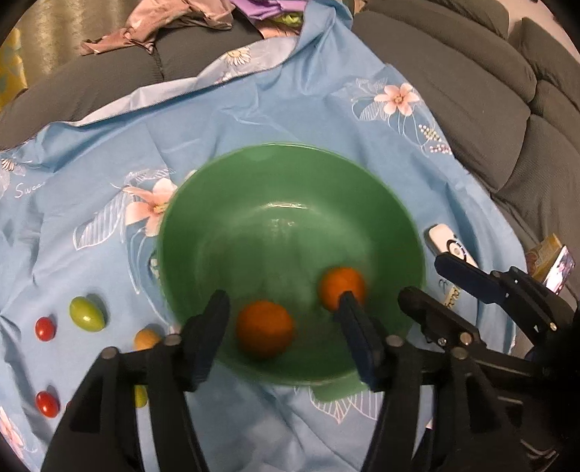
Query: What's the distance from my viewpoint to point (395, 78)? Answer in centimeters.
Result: 44.6 cm
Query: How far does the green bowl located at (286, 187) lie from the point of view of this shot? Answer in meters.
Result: 0.245 m
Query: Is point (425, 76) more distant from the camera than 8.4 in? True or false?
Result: true
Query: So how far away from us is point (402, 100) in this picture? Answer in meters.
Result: 0.436 m
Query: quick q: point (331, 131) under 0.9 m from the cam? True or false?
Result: true
